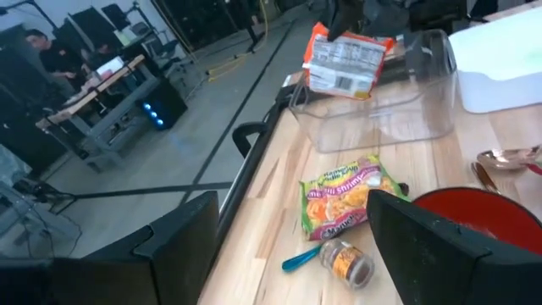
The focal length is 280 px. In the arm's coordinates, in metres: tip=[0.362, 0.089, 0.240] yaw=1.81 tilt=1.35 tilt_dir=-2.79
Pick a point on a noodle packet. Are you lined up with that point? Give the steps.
Noodle packet: pixel (334, 194)
Where the gripper would land, going straight down: below the picture
Offset right in the picture ~ -0.014 m
Offset up in the picture ~ 0.206 m
Picture right, in the arm's axes = (cos(yaw), sin(yaw)) = (cos(1.81), sin(1.81)) = (-0.237, 0.972)
Picture up, in the arm's axes = (-sin(yaw), cos(yaw)) = (-0.972, -0.237)
Move = offset right * picture right + offset up * picture up = -0.014 * (-0.237, 0.972) + 0.206 * (-0.972, -0.237) = (-0.197, -0.062) m
Target = tip + move = (0.362, 0.089) + (-0.197, -0.062) = (0.165, 0.027) m
Length of the move = sqrt((-0.197)**2 + (-0.062)**2) = 0.207 m
Lined up (within 0.02 m)? 0.207 >= 0.02, so no
